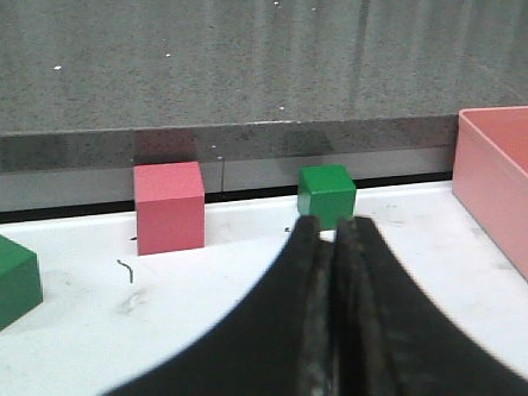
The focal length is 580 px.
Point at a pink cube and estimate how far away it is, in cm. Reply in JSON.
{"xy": [169, 190], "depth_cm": 53.1}
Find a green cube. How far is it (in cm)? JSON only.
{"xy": [0, 283], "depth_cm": 43.6}
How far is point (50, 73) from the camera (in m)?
0.644
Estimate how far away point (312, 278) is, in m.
0.095
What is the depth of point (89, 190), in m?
0.579
